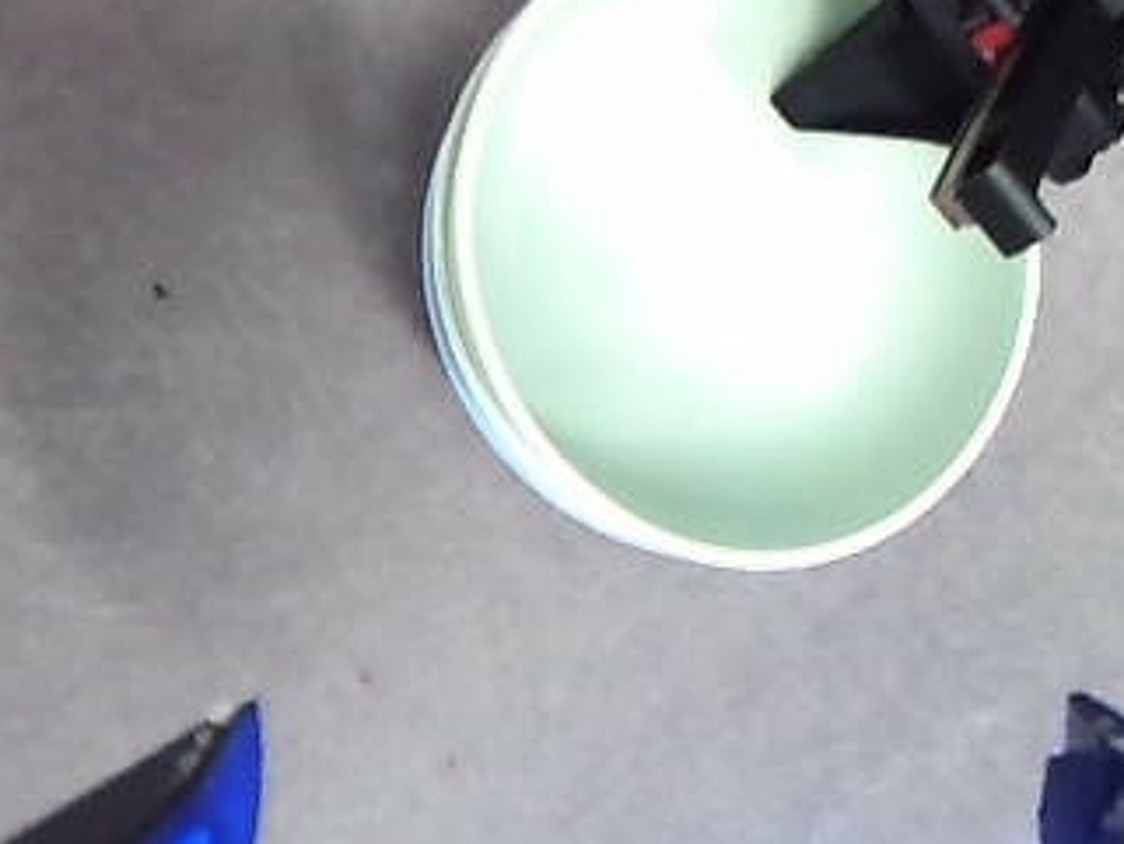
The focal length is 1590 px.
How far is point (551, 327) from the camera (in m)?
0.386
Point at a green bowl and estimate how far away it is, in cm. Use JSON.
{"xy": [716, 323], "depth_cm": 39.8}
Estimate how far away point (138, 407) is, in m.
0.396
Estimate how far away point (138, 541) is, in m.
0.391
